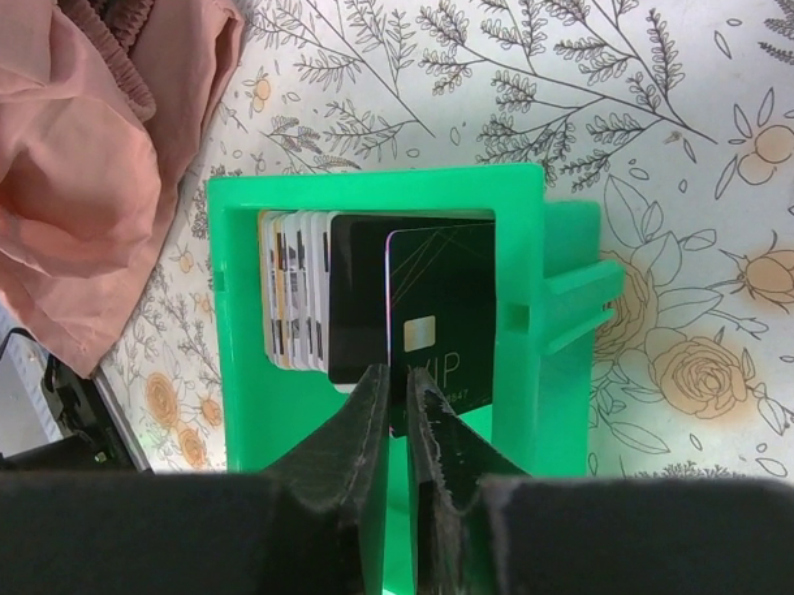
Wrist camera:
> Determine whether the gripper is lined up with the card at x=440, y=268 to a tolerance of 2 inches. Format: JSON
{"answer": true}
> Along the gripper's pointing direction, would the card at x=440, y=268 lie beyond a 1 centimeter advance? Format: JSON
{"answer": true}
